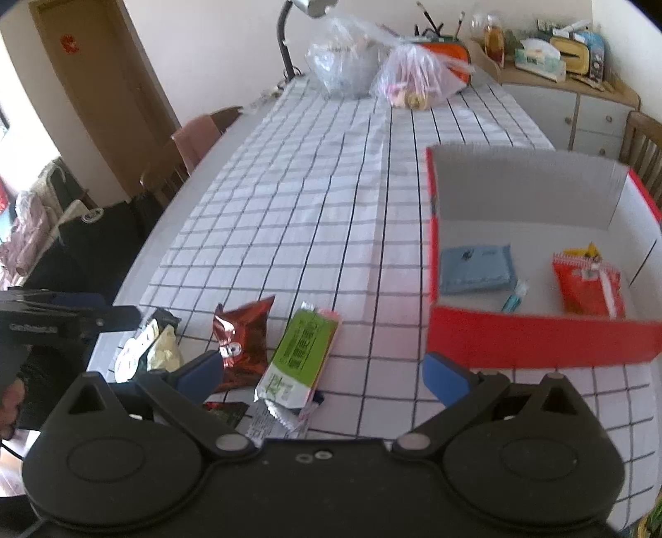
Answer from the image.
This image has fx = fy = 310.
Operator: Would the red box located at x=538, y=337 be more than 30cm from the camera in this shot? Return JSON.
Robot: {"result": false}
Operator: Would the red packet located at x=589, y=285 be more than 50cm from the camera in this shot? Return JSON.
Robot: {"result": false}
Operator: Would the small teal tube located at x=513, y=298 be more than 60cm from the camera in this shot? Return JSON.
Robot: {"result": false}
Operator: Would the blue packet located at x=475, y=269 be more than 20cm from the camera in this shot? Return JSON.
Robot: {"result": true}
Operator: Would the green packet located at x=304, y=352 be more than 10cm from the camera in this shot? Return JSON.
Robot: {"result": true}
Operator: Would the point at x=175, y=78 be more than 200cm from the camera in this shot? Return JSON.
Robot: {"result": false}
